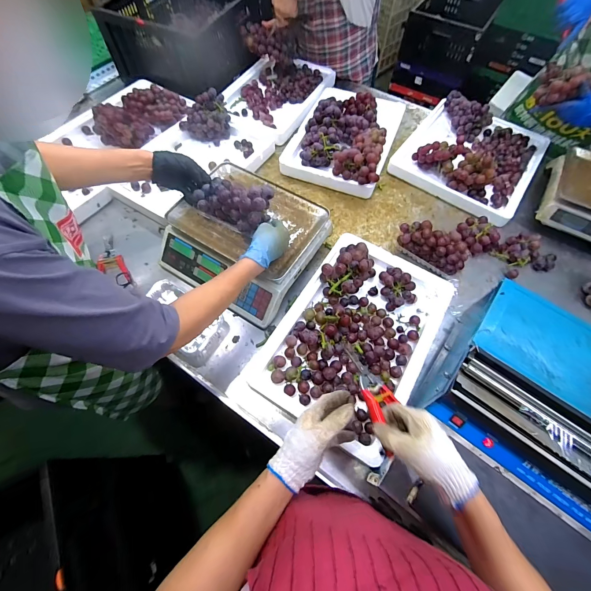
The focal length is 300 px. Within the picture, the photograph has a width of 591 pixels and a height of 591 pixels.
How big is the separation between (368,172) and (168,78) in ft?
2.703

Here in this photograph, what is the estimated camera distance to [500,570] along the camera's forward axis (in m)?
0.321

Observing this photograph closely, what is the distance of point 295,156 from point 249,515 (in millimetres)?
914

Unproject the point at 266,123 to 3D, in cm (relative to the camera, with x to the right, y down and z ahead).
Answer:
(-10.4, -61.2, 105.4)

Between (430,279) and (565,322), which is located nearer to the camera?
(565,322)

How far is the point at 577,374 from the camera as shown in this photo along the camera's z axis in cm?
49.0

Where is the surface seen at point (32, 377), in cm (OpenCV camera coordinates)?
(-43.3, 13.4, 48.7)

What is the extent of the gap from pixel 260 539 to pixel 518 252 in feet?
2.963

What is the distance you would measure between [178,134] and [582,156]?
125.9cm

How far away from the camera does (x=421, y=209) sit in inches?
35.28

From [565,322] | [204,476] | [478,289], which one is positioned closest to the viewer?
[565,322]

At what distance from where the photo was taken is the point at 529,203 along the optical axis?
0.883 metres

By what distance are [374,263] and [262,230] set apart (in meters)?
0.335

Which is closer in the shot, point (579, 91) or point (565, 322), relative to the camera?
point (565, 322)

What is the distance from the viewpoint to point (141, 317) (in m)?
0.390

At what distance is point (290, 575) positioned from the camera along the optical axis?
0.798 ft

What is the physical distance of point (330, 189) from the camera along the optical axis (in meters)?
0.926

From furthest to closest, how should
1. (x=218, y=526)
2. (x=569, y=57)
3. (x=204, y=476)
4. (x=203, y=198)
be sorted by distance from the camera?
(x=204, y=476) → (x=569, y=57) → (x=203, y=198) → (x=218, y=526)

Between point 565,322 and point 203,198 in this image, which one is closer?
point 565,322

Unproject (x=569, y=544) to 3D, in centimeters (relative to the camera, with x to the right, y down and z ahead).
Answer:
(40.7, 37.1, 44.0)

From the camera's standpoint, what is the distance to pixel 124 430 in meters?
1.349

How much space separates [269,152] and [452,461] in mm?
966

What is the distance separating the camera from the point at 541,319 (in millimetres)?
536
